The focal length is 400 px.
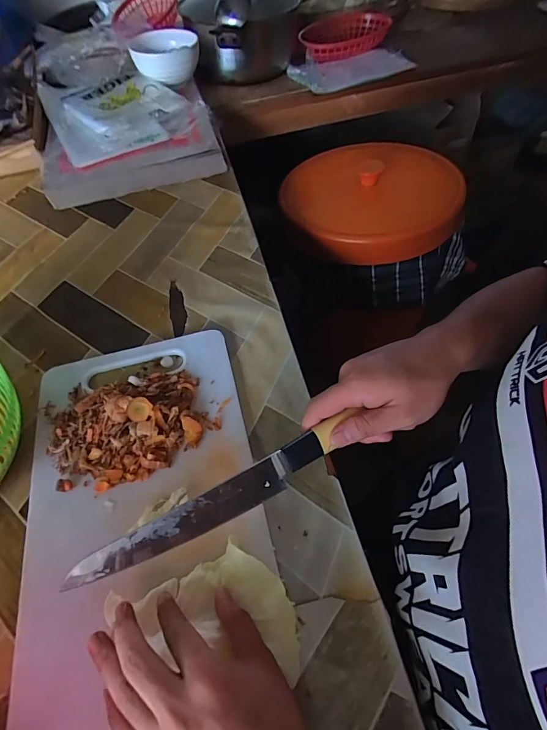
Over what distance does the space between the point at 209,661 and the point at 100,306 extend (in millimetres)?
404

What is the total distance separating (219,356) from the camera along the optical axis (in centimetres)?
43.5

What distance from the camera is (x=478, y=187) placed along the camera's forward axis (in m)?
1.361

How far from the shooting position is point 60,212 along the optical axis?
0.618 metres

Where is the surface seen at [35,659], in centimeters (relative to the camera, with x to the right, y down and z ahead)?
(-17.1, 21.1, 28.9)

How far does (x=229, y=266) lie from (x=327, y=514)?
1.081 ft

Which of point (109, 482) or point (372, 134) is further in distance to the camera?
point (372, 134)

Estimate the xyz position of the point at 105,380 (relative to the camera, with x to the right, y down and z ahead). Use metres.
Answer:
(-0.184, 0.016, 0.443)

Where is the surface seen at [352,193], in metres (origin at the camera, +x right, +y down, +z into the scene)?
(0.140, -0.305, 0.719)

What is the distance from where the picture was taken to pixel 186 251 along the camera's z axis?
55.0cm

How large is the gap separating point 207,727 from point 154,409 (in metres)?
0.237

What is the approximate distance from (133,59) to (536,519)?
0.915 metres

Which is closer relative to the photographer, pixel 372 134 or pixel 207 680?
pixel 207 680

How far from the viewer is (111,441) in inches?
14.56

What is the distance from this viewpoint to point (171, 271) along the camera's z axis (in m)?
0.524

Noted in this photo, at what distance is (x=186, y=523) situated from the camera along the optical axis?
0.959 ft

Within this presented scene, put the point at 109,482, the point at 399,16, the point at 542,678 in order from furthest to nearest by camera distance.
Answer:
1. the point at 399,16
2. the point at 109,482
3. the point at 542,678

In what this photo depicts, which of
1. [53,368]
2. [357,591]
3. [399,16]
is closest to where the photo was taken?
[357,591]

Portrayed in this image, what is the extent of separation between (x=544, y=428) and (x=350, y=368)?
128 mm

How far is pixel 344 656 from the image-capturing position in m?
0.285

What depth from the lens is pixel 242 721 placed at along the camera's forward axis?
0.714 feet

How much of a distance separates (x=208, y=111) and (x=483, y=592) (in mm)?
797

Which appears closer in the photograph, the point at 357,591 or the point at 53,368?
the point at 357,591
